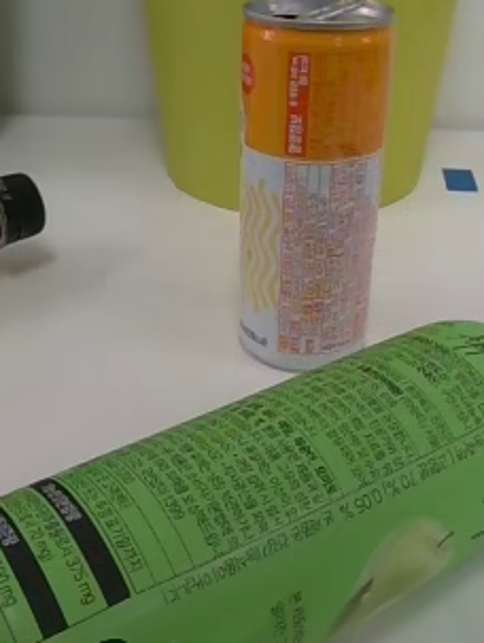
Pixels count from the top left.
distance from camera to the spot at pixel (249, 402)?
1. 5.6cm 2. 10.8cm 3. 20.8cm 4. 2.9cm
3.
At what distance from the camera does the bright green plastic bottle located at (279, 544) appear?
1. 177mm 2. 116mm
1.
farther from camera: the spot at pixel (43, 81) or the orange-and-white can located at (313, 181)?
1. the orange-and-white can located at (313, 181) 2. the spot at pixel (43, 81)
2.
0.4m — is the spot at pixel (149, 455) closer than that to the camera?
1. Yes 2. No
1.
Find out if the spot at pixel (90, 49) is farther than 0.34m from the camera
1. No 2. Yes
2.
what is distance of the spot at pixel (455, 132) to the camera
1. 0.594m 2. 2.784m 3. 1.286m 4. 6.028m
1.
